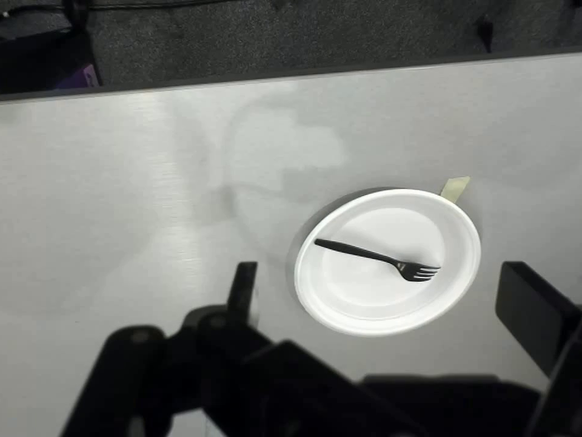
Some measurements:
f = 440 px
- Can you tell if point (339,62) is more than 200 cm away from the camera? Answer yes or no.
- No.
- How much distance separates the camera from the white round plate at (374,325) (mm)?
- 595 mm.
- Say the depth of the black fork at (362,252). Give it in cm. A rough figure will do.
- 53 cm.
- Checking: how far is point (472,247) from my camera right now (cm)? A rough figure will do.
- 52 cm.
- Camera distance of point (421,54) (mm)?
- 1192 mm.
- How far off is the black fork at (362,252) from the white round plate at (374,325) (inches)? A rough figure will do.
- 5 in.
